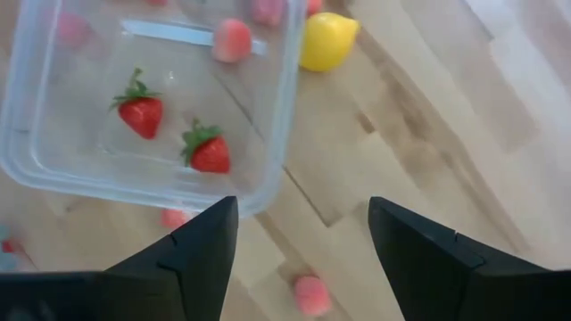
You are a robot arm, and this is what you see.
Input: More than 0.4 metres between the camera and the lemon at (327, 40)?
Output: no
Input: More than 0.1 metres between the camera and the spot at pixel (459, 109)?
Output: yes
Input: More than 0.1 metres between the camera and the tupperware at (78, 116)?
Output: yes
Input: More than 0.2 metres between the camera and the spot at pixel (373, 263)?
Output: yes
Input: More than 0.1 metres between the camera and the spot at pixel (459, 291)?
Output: no
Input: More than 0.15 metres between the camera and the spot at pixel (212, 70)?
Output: yes
